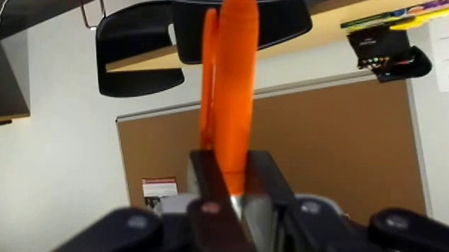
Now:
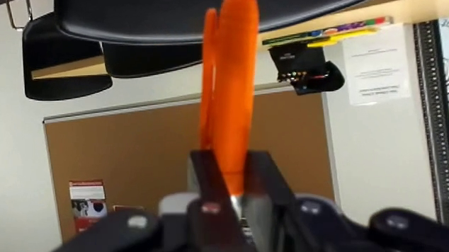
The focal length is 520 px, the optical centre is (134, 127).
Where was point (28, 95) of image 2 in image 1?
[102, 92]
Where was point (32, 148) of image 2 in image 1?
[106, 147]
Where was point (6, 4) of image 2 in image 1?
[79, 7]
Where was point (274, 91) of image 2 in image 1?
[353, 81]
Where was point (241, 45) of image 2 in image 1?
moved
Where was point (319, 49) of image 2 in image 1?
[402, 33]
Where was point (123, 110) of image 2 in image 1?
[195, 107]
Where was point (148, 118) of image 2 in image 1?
hidden
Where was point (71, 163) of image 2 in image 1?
[144, 161]
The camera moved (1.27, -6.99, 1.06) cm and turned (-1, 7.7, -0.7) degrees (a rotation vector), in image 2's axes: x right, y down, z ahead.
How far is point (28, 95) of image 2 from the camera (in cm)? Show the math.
Match in image 1: (102, 92)
Lens distortion: small
With the camera's turn undone = (102, 92) rotated by (1, -7.7, 0.7) degrees = (31, 81)
Parallax in y = 81 - 95 = -14 px
Pixels from centre = 81 - 127 = -46 px
Depth = (focal length × move down - pixels from centre × move ahead) / parallax = (520 × (-6.99) - (-46) × 1.06) / (-14) = (-3634.8 - (-48.76)) / (-14) = -3586.04 / (-14) = 256.1 cm
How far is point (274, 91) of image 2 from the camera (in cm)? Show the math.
Match in image 1: (353, 81)
Lens distortion: small
With the camera's turn undone = (353, 81) rotated by (1, -7.7, 0.7) degrees = (276, 76)
Parallax in y = 76 - 91 = -15 px
Pixels from centre = 76 - 127 = -51 px
Depth = (focal length × move down - pixels from centre × move ahead) / parallax = (520 × (-6.99) - (-51) × 1.06) / (-15) = (-3634.8 - (-54.06)) / (-15) = -3580.74 / (-15) = 238.7 cm
